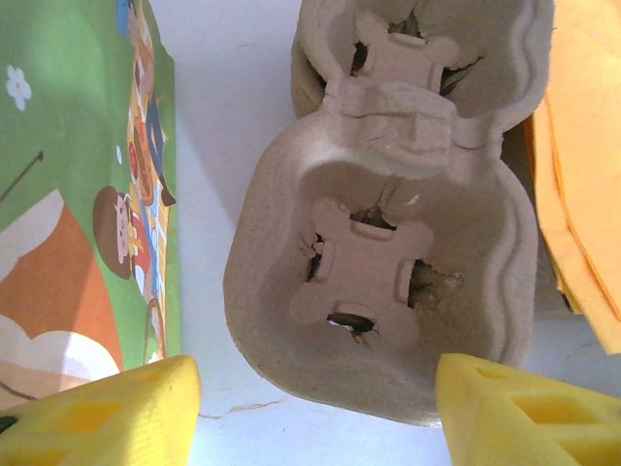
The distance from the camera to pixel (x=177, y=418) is 8.1 centimeters.
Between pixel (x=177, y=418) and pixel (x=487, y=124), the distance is 14.9 centimeters.
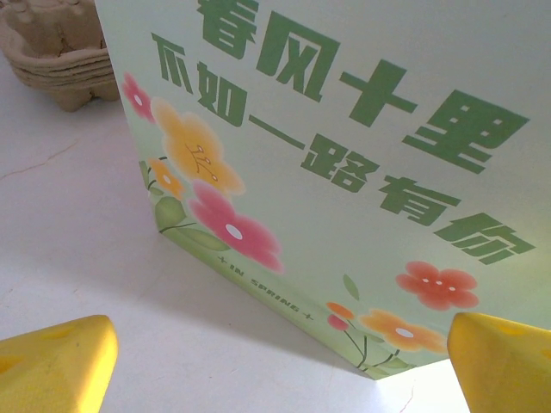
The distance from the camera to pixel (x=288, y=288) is 20.9 centimeters.
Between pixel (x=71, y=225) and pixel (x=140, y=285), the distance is 8.0 centimeters.
